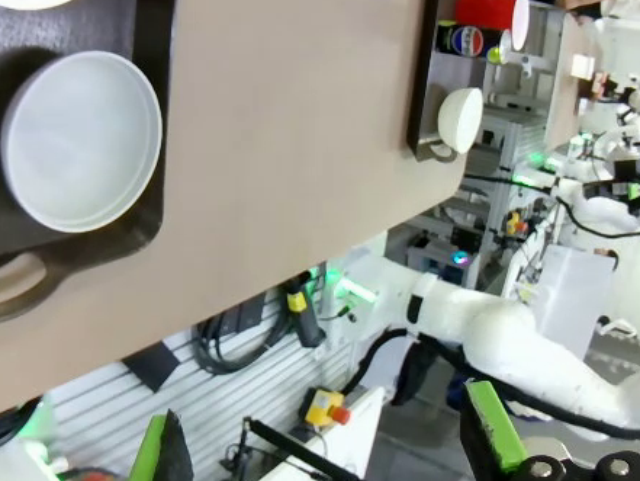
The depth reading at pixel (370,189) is 724 mm.
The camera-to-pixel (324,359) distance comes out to 1081 mm.
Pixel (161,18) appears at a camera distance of 338 mm.
